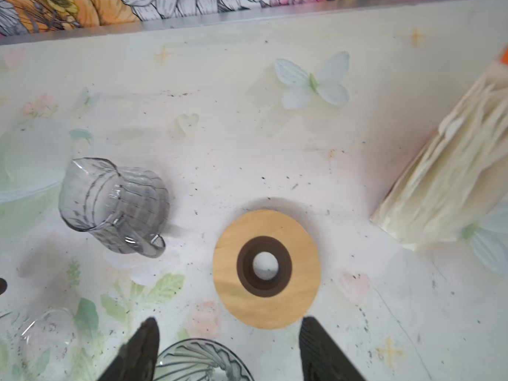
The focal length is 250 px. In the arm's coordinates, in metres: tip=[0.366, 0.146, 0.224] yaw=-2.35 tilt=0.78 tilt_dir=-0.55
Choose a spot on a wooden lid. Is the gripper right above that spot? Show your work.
Wooden lid: pixel (272, 302)
Going straight down, the gripper lands at: (265, 289)
Gap right in the image ≈ 0.007 m
Gap up in the image ≈ -0.011 m
Image right, in the arm's axes = (cos(yaw), sin(yaw)) = (cos(-2.35), sin(-2.35)) = (-0.703, -0.711)
Image up, in the arm's axes = (-sin(yaw), cos(yaw)) = (0.711, -0.703)
Move = gap right * image right + gap up * image up = 0.007 * (-0.703, -0.711) + (-0.011) * (0.711, -0.703) = (-0.013, 0.003) m
New position = tip + move = (0.366, 0.146) + (-0.013, 0.003) = (0.353, 0.149) m
Distance to move = sqrt((-0.013)^2 + 0.003^2) = 0.013 m
Lined up (within 0.02 m)? 0.013 < 0.02, so yes
